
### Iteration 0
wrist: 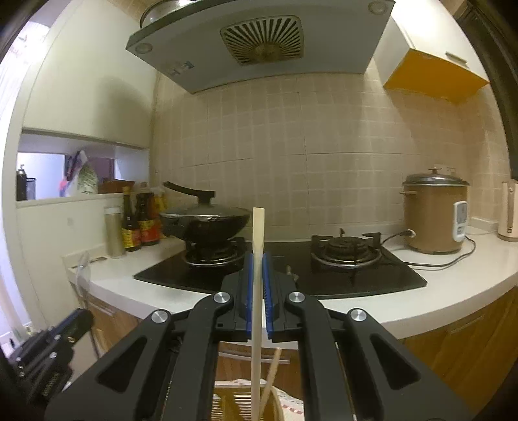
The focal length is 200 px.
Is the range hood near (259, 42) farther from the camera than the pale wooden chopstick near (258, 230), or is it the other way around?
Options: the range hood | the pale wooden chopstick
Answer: the range hood
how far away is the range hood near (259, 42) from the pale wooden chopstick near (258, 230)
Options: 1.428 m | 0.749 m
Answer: 0.749 m

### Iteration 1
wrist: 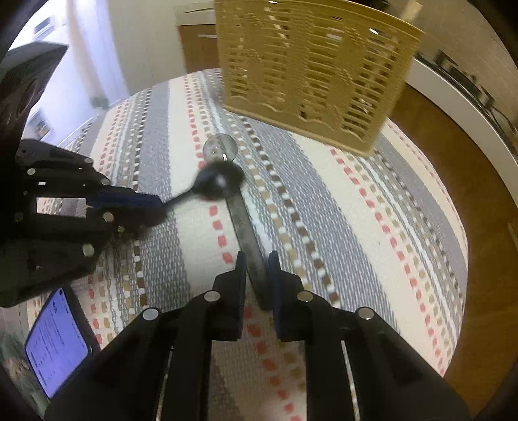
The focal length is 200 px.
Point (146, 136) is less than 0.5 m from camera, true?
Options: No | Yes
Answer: Yes

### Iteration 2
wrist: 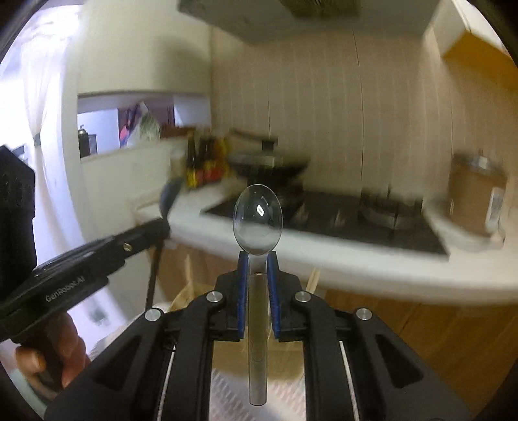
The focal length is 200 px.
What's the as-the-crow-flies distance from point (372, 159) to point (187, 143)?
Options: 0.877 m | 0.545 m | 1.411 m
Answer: 0.877 m
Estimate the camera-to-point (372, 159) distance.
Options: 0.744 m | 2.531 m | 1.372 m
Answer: 0.744 m
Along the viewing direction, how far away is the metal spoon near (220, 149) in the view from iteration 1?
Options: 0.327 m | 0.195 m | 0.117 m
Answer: 0.195 m
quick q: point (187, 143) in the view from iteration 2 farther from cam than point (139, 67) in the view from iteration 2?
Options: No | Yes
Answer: Yes
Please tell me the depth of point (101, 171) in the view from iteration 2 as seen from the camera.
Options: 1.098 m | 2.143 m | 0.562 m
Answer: 0.562 m
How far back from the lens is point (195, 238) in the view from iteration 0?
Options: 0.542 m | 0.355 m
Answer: 0.542 m
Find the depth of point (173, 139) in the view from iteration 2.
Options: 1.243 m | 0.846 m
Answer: 0.846 m
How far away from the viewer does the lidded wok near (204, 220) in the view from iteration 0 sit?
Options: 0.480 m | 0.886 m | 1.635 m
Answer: 0.480 m
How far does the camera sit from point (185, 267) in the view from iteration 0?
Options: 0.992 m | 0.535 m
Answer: 0.535 m
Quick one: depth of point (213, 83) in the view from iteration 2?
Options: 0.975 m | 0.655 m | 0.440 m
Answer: 0.975 m
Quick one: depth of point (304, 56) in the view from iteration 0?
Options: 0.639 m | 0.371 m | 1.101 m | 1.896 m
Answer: 0.639 m
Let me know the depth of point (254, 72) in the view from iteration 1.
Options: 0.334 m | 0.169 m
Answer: 0.169 m
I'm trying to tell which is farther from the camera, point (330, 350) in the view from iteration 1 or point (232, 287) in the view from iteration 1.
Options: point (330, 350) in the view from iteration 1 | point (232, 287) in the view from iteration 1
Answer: point (232, 287) in the view from iteration 1
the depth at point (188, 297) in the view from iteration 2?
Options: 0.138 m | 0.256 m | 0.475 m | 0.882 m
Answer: 0.256 m
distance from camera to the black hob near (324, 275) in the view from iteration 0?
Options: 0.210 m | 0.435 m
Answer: 0.435 m
